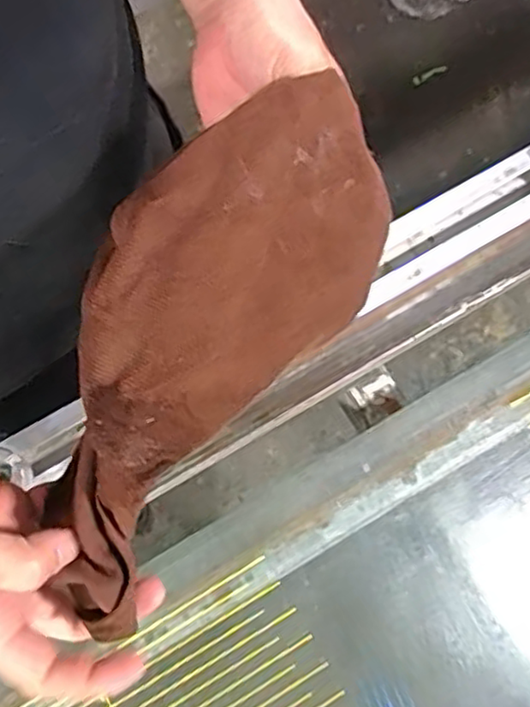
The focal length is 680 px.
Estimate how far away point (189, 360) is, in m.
0.296
